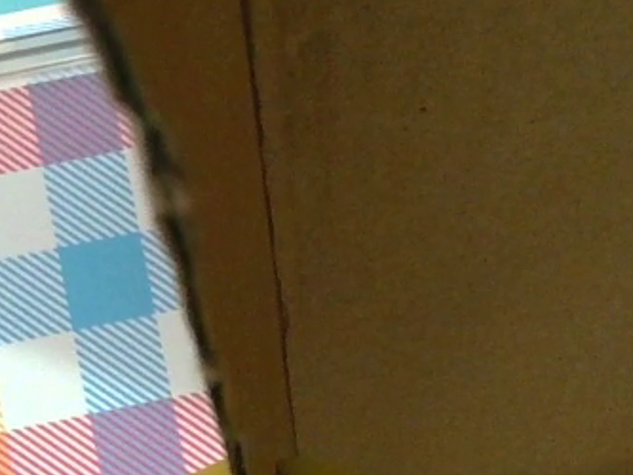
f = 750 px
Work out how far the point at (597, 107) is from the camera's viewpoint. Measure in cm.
About 10.2 centimeters

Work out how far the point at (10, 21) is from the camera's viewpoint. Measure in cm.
About 68.5 centimeters

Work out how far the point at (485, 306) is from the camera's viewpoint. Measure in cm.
About 12.3 centimeters

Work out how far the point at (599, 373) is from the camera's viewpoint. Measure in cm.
About 13.9 centimeters

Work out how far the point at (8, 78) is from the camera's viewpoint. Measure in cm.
About 75.1 centimeters

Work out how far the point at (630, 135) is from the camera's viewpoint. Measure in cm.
About 10.6 centimeters

